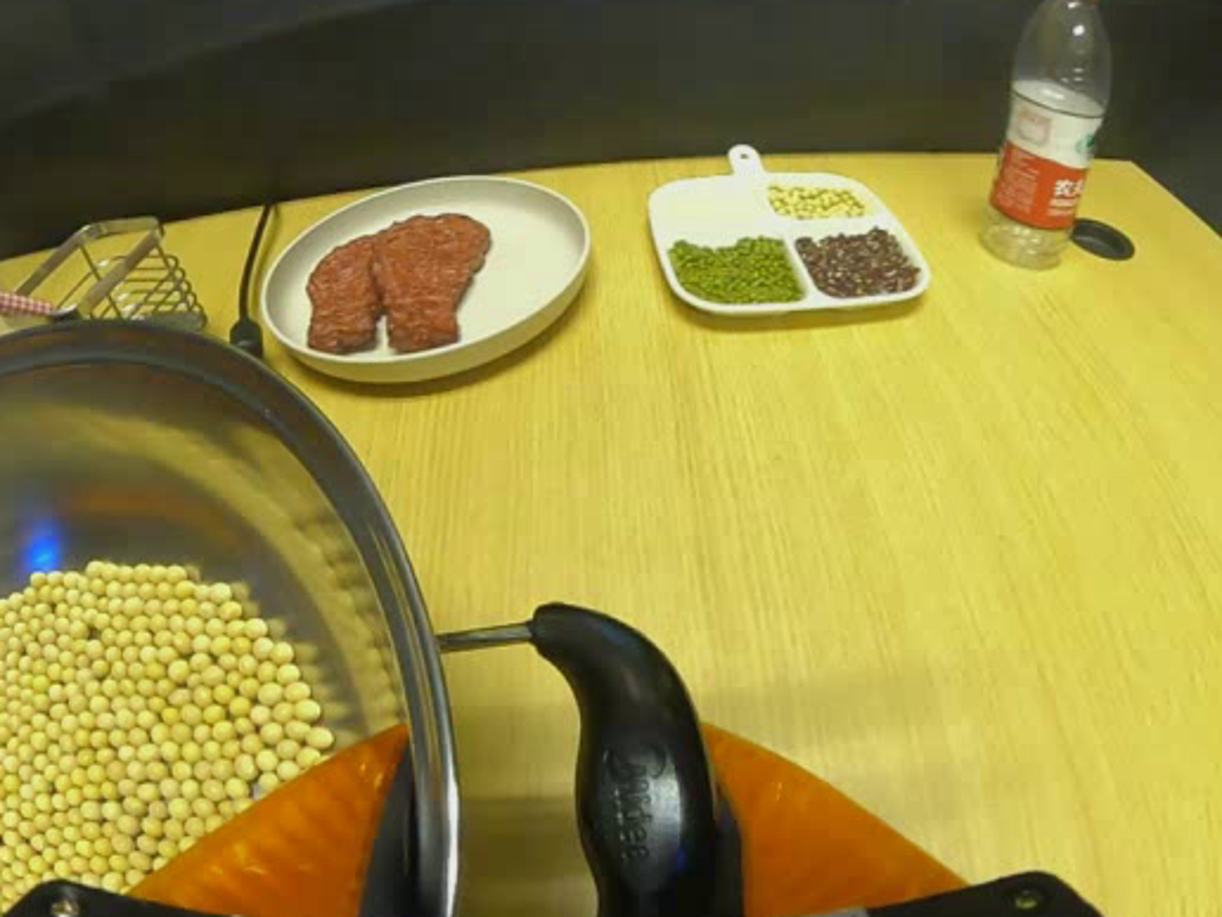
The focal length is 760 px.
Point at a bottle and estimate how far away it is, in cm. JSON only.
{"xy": [1057, 62], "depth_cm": 30.8}
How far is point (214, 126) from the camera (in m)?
0.53
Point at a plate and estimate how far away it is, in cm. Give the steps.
Location: (531, 276)
Opposite edges: (261, 317), (587, 244)
Size in the image = √((587 - 261)² + (317 - 244)²) = 334 px
Real size ≈ 20.6 cm
Distance = focal length × real size / size in the image = 760 × 20.6 / 334 = 46.9 cm
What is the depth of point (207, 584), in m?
0.20
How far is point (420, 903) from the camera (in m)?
0.08
